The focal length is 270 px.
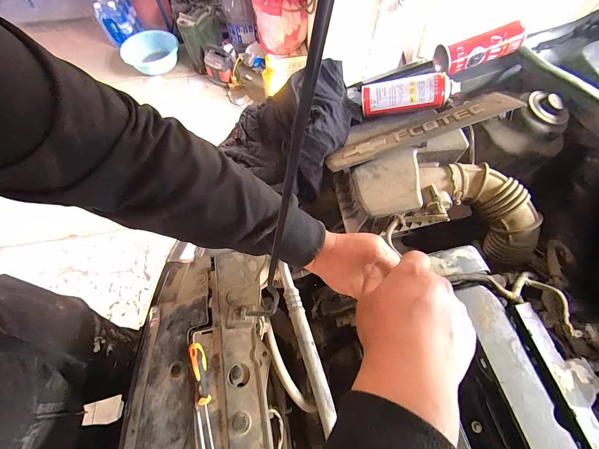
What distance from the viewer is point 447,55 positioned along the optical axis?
0.57 meters

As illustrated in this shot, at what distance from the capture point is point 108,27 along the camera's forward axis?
1.84 metres

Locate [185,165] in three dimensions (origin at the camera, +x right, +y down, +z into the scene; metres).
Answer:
(-0.119, -0.062, 0.288)

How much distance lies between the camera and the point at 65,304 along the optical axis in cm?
50.1

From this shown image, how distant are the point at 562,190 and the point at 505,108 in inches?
11.30

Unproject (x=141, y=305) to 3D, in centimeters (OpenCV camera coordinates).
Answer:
(-70.8, 36.4, 122.8)

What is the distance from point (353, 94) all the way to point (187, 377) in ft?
2.10

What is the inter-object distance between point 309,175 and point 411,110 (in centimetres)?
26.1

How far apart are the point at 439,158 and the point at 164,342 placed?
0.60 m

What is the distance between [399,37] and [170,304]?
1.62 metres

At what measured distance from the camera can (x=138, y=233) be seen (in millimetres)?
1363

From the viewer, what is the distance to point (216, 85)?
1763 mm

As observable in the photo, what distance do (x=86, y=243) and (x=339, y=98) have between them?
56.02 inches

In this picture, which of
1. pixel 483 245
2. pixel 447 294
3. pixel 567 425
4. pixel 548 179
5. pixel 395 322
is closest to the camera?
pixel 395 322

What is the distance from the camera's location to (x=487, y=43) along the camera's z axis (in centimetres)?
55.5

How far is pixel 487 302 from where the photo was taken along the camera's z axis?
0.45 m

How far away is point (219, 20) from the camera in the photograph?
1810mm

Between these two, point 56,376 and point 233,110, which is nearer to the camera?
point 56,376

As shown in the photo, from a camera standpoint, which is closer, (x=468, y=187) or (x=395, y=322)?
(x=395, y=322)

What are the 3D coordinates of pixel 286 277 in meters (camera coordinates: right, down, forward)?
(-0.022, 0.092, 0.475)

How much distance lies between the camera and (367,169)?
1.689ft

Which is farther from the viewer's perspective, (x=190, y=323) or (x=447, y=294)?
(x=190, y=323)

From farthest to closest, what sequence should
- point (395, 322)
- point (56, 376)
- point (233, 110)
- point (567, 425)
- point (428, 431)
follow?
point (233, 110) → point (56, 376) → point (567, 425) → point (395, 322) → point (428, 431)
